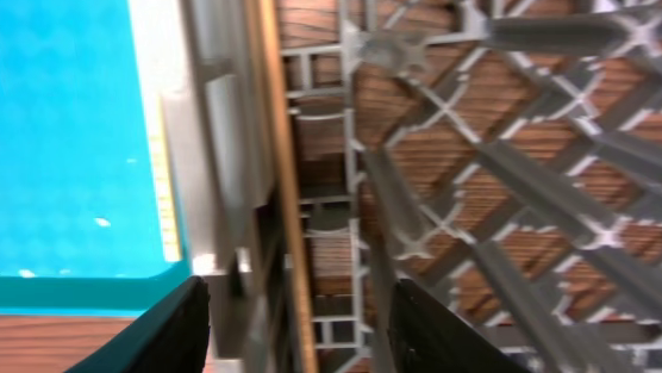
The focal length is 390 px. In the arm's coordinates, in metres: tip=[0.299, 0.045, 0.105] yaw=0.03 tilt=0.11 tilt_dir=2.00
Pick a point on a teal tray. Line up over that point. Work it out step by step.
Teal tray: at (51, 231)
Going straight down, the gripper lands at: (307, 157)
Offset right in the image ≈ -0.148 m
Offset up in the image ≈ -0.051 m
Image right, in the arm's axes = (cos(yaw), sin(yaw)) = (cos(0.03), sin(0.03)) = (1.000, 0.030)
Image up, in the arm's axes = (-sin(yaw), cos(yaw)) = (-0.030, 1.000)
Move = offset right * image right + offset up * image up = -0.148 * (1.000, 0.030) + (-0.051) * (-0.030, 1.000) = (-0.146, -0.055) m
Goal = tip + move = (0.299, 0.045) + (-0.146, -0.055) = (0.153, -0.010) m
Length of the move = sqrt((-0.146)^2 + (-0.055)^2) = 0.156 m
Lined up before moving (within 0.02 m)? 0.156 >= 0.02, so no
